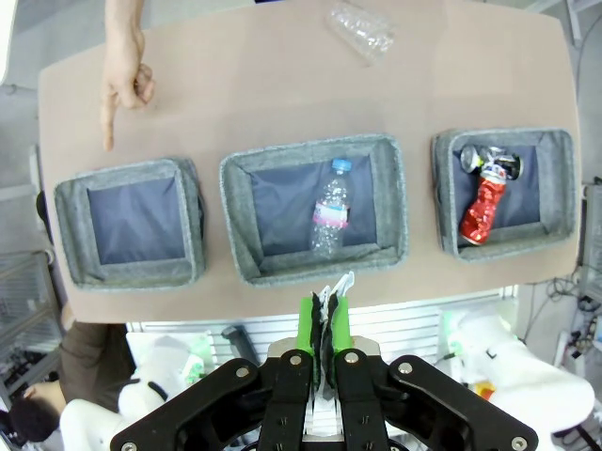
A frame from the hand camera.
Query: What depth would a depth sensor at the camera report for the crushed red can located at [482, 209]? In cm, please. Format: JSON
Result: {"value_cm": 54.2}
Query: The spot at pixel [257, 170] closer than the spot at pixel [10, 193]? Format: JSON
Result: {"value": true}
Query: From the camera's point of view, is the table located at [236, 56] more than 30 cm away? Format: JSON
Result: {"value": true}
